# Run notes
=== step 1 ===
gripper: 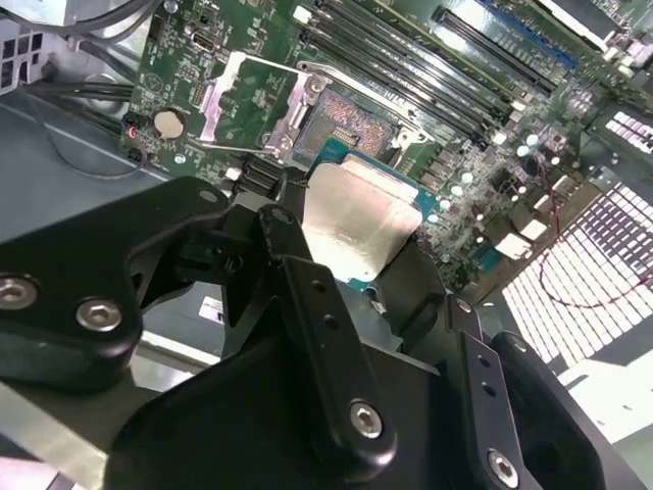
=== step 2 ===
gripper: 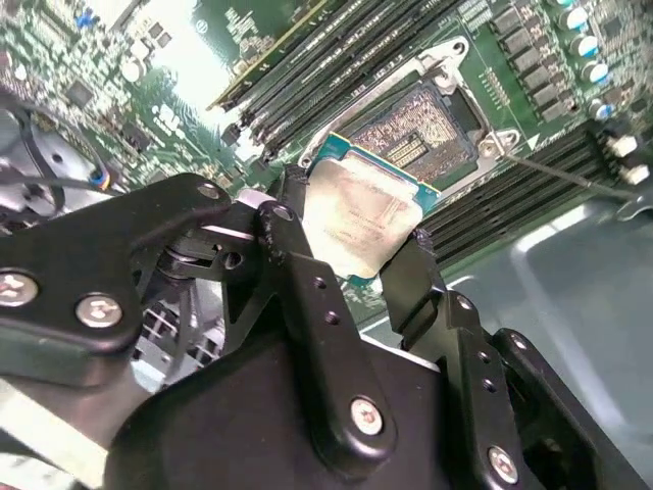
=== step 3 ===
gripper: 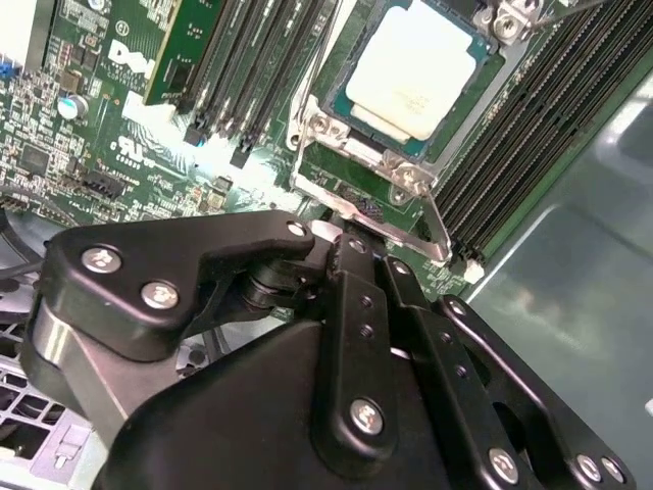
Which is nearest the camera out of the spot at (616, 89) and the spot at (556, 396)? The spot at (556, 396)
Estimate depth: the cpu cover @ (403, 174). 18.5 centimeters
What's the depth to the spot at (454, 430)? 7.1 centimeters
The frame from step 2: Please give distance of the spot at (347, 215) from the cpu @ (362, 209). 0.6 centimeters
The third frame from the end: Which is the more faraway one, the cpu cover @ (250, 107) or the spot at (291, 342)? The cpu cover @ (250, 107)
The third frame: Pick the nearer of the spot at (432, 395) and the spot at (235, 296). The spot at (432, 395)
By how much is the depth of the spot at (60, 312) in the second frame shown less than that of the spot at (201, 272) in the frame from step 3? 2.8 centimeters
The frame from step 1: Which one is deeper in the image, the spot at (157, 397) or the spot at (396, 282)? The spot at (396, 282)
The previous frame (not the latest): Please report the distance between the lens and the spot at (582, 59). 19.0 centimeters
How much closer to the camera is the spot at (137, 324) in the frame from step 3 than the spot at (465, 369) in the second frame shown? 2.4 centimeters
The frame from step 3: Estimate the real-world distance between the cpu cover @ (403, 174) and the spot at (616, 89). 9.9 centimeters
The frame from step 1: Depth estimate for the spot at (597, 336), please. 23.0 centimeters
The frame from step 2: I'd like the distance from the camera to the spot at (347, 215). 14.4 centimeters
